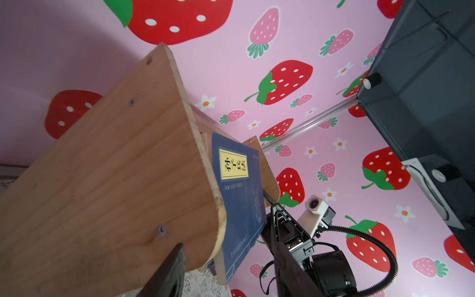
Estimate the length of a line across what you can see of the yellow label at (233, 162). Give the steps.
True size: about 3.1 cm
Edge pixels: (232, 152), (235, 178)
Size in pixels = sqrt((235 - 232)^2 + (178 - 152)^2) = 26 px
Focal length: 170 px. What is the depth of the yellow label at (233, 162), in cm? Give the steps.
Distance = focal length * true size / size in pixels = 170 * 3.1 / 26 = 20.3 cm
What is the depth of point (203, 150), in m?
0.144
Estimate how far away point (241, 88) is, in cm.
46.9
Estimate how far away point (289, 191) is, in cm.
86.4
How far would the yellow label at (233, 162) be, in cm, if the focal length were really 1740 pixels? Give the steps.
Distance = focal length * true size / size in pixels = 1740 * 3.1 / 26 = 207.5 cm
